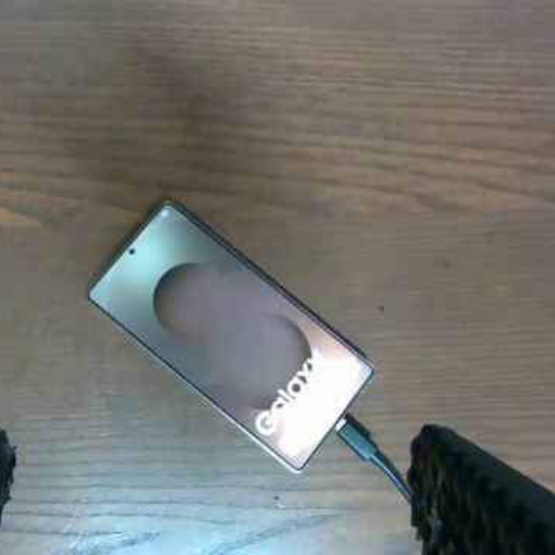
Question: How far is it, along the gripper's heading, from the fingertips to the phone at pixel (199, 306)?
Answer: Approx. 18.6 centimetres.

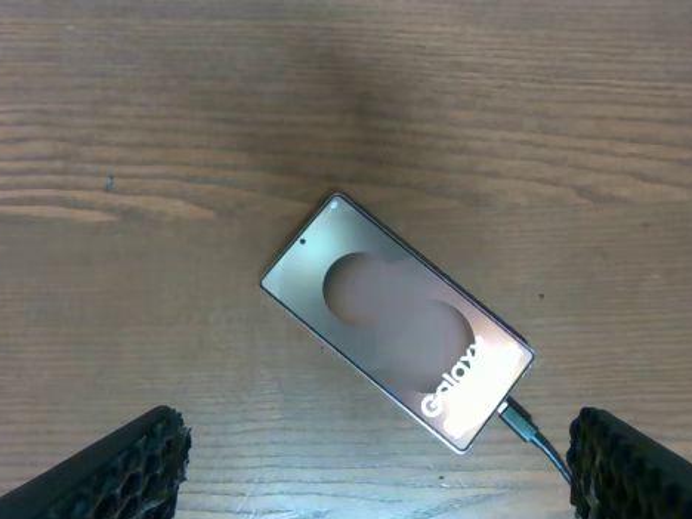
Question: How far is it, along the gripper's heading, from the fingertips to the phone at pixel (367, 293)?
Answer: Approx. 18.6 centimetres.

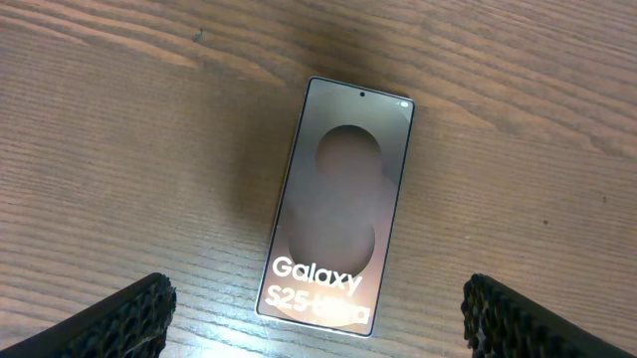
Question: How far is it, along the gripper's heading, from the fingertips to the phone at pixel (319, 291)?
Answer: Approx. 8.2 centimetres.

